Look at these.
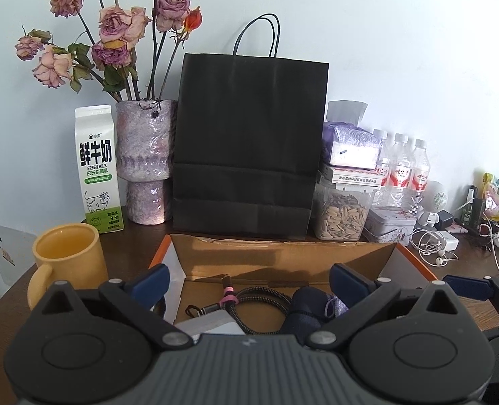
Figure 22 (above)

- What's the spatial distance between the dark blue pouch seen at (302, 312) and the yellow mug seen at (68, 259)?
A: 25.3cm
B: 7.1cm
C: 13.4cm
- A
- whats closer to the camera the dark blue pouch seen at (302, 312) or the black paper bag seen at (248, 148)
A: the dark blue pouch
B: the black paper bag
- A
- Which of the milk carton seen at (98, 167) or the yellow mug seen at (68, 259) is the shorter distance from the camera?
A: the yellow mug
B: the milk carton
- A
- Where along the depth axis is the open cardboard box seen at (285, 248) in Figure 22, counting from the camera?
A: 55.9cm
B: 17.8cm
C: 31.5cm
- C
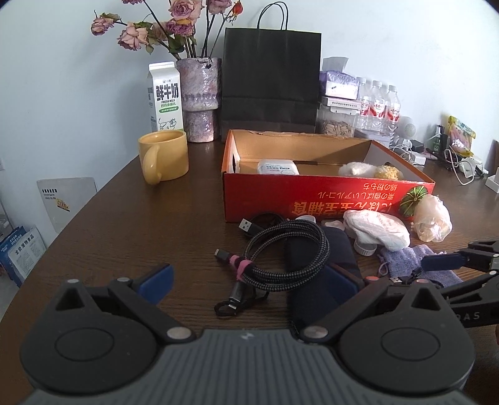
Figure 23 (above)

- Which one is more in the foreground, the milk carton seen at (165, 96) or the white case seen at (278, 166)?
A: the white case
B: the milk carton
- A
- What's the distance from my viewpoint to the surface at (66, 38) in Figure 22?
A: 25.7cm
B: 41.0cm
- B
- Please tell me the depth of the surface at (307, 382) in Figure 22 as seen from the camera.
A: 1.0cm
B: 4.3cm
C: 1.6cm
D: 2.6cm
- B
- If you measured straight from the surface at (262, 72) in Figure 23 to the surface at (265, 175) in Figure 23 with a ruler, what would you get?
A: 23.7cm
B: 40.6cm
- B
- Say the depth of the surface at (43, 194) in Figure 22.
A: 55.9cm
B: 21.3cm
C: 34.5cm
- A
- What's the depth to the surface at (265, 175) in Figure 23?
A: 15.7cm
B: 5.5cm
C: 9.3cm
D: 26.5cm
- D
